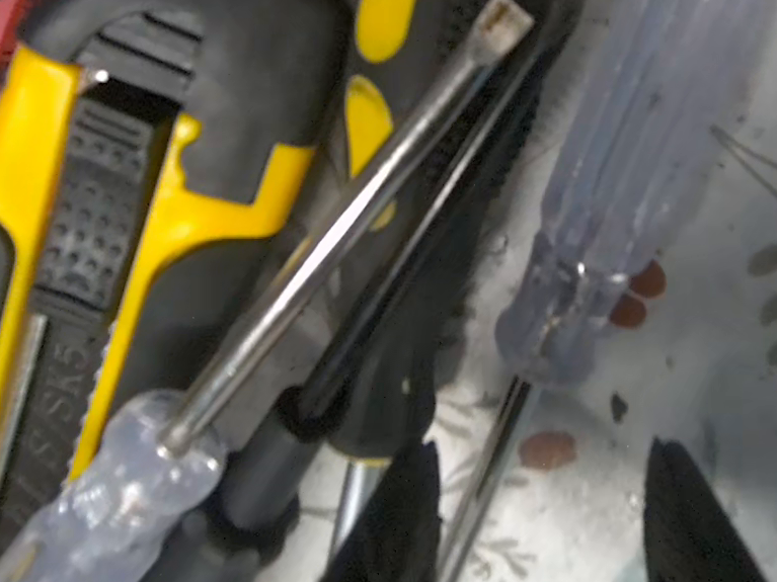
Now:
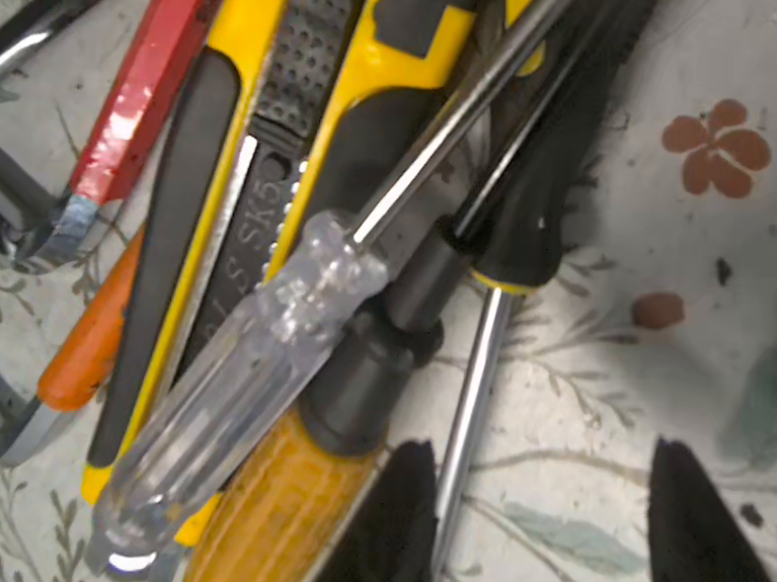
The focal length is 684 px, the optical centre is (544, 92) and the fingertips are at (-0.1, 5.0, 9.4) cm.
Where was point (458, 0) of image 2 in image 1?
[289, 136]
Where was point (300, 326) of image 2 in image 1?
[108, 550]
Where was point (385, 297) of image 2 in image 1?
[218, 495]
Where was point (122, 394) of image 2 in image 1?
out of view
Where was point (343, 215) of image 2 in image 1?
[164, 396]
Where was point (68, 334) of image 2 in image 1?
out of view
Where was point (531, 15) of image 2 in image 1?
[373, 174]
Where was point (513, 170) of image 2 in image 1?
[365, 342]
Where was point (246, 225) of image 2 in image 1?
[49, 395]
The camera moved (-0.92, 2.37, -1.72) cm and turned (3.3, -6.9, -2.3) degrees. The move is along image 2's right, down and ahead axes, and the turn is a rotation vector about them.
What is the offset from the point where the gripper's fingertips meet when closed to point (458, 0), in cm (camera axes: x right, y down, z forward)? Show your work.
Match in image 1: (289, 136)
Lens distortion: small
With the camera's turn undone = (289, 136) rotated by (-3.3, 6.9, 2.3) degrees = (376, 165)
Disparity in y = 165 - 0 = 165 px
Pixels from centre = 165 - 92 = 73 px
Depth = (focal length * move down - pixels from centre * move ahead) / disparity = (684 * 2.37 - 73 * (-1.72)) / 165 = (1621.08 - (-125.56)) / 165 = 1746.64 / 165 = 10.6 cm
Right of the camera = (x - centre x) * depth / focal length = (458 - 544) * 10.6 / 684 = -1.3 cm
Down from the camera = (y - centre y) * depth / focal length = (0 - 92) * 10.6 / 684 = -1.4 cm
Offset = (right, down, depth) - fingertips = (-1.3, -1.4, 10.6) - (-0.1, 5.0, 9.4) = (-1.2, -6.4, 1.2) cm
Between the fingers? no
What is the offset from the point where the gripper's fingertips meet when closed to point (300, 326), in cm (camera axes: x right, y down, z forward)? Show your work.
Match in image 1: (108, 550)
Lens distortion: small
With the camera's turn undone = (108, 550) rotated by (-3.3, 6.9, 2.3) degrees = (184, 559)
Disparity in y = 559 - 326 = 233 px
Pixels from centre = 559 - 92 = 467 px
Depth = (focal length * move down - pixels from centre * move ahead) / disparity = (684 * 2.37 - 467 * (-1.72)) / 233 = (1621.08 - (-803.24)) / 233 = 2424.32 / 233 = 10.4 cm
Right of the camera ≈ -3.7 cm
Down from the camera ≈ 3.3 cm
Offset = (right, down, depth) - fingertips = (-3.7, 3.3, 10.4) - (-0.1, 5.0, 9.4) = (-3.6, -1.7, 1.0) cm
Between the fingers? no
